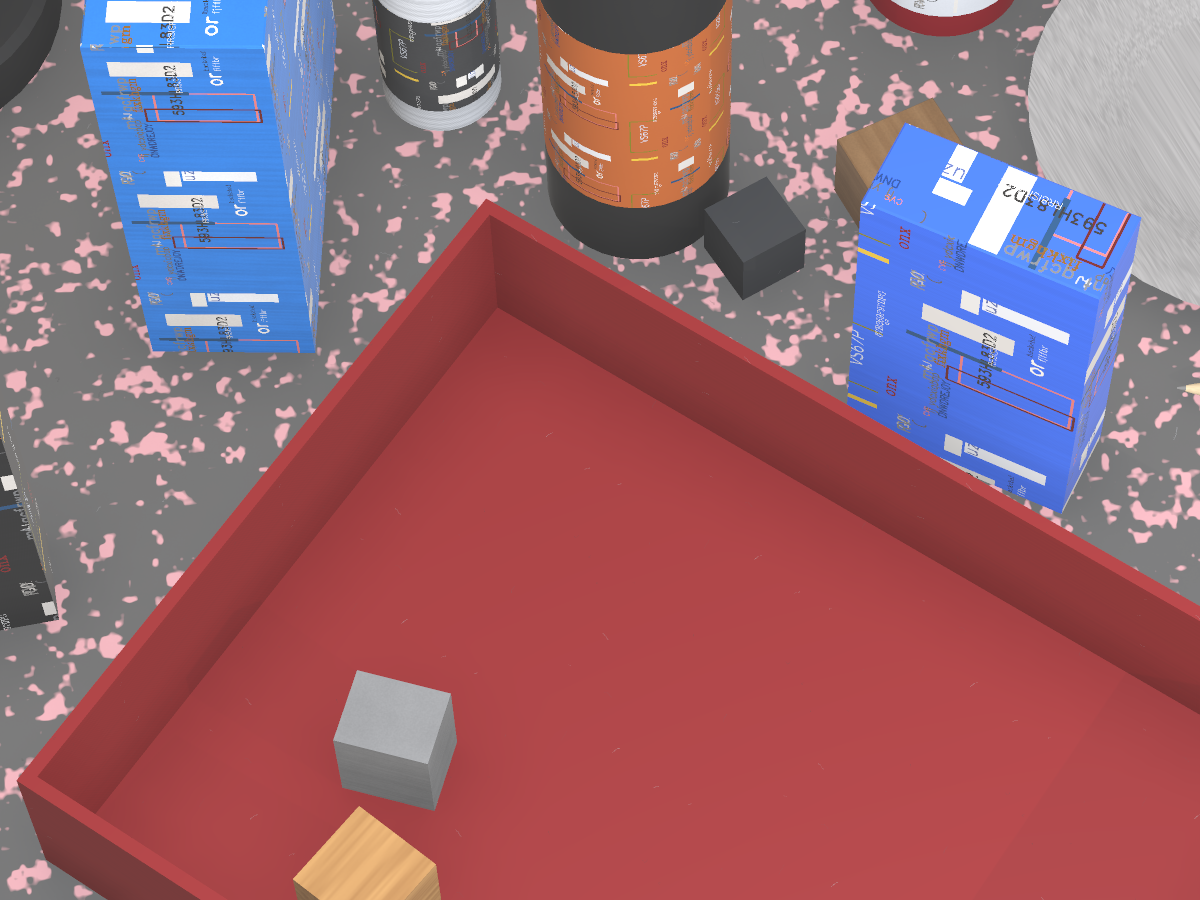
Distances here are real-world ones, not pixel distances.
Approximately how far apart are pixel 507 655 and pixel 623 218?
190 mm

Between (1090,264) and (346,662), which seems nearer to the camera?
(1090,264)

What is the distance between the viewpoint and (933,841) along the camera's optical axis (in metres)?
1.516

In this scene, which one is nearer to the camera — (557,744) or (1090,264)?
(1090,264)

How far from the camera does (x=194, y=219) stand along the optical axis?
5.044 feet

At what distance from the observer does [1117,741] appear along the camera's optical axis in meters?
1.535

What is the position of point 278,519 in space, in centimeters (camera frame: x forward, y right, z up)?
(153.9, -12.4, -2.7)

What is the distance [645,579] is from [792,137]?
217 mm

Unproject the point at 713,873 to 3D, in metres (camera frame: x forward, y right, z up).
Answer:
(1.512, 0.043, -0.161)

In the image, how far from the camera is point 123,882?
148.0 cm

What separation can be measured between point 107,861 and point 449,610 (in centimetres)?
17.9

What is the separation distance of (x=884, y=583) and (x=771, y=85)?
0.788 feet

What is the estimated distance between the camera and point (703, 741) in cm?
153.8

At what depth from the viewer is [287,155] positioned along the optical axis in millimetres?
1515

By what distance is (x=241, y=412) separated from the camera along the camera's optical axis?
1615 mm

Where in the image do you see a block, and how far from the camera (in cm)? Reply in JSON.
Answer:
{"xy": [754, 238], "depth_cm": 161.4}

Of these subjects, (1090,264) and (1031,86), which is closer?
(1090,264)

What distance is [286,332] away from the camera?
1.612m
